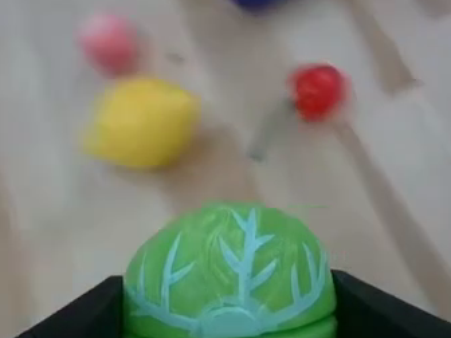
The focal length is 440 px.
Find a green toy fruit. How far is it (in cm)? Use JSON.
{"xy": [228, 302], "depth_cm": 8.3}
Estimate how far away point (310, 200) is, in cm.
20.7
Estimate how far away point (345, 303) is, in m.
0.093
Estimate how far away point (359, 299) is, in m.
0.088
